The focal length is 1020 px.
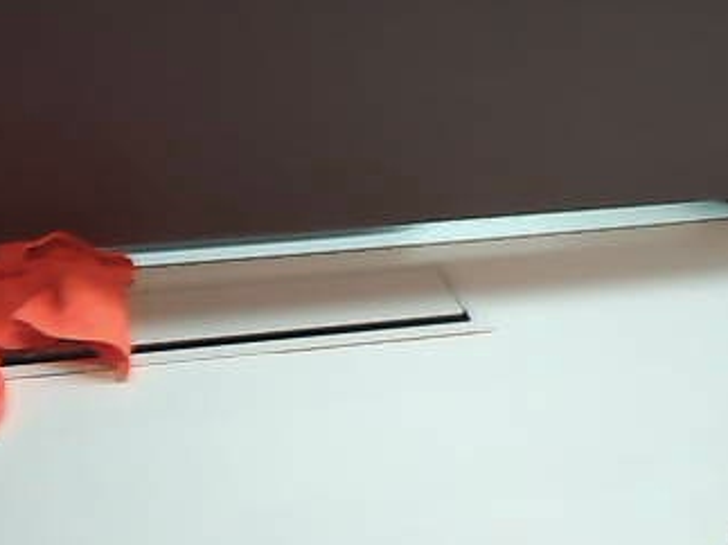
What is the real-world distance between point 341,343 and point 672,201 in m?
0.32

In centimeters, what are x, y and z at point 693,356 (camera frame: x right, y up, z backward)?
(19.9, -5.1, -60.6)

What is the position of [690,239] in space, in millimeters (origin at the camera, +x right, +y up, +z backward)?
(253, 26, -783)

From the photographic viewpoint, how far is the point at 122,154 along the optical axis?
700 mm

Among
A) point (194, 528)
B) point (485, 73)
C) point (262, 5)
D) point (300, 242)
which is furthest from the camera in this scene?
point (300, 242)

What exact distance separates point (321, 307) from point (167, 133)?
0.15m

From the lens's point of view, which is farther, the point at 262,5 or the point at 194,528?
the point at 262,5

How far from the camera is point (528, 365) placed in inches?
23.69

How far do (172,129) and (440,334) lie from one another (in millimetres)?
226

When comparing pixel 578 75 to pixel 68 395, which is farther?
pixel 578 75

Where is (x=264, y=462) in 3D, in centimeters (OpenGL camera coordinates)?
(-5.0, -9.6, -51.4)

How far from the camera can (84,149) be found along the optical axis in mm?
694

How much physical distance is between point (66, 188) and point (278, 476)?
297 millimetres

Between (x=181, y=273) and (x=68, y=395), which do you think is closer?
(x=68, y=395)

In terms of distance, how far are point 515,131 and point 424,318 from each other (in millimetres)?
167

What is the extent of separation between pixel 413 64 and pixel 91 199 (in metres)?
0.23

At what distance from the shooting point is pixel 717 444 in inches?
20.38

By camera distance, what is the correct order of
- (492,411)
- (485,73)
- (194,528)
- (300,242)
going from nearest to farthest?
1. (194,528)
2. (492,411)
3. (485,73)
4. (300,242)

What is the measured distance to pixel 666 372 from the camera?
0.59 m

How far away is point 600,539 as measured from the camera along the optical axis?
449 millimetres

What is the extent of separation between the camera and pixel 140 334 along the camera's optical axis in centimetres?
65.1

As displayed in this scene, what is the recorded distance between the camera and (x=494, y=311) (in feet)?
2.20

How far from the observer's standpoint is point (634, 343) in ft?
2.04
